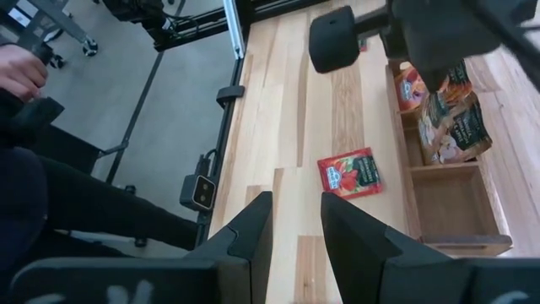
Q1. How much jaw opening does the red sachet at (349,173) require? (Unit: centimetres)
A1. 7.3

